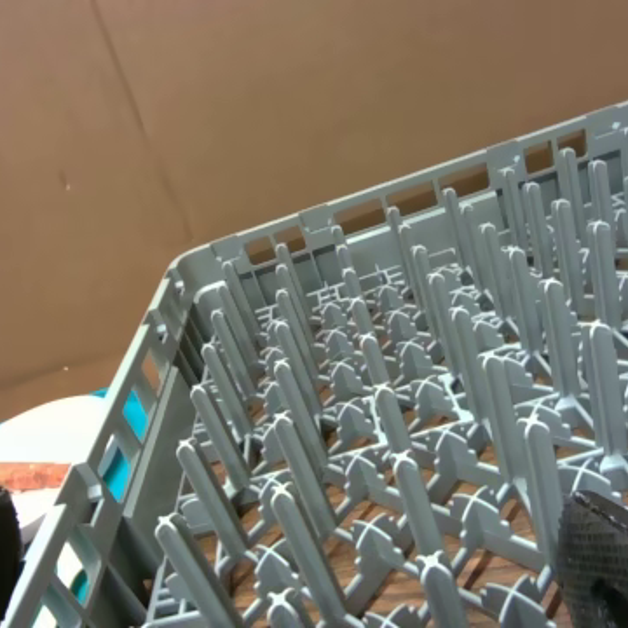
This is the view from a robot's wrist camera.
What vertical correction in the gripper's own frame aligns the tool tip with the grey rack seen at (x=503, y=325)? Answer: Down by 117 mm
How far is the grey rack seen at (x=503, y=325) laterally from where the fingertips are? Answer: Right by 163 mm
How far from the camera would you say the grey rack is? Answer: Approximately 431 mm
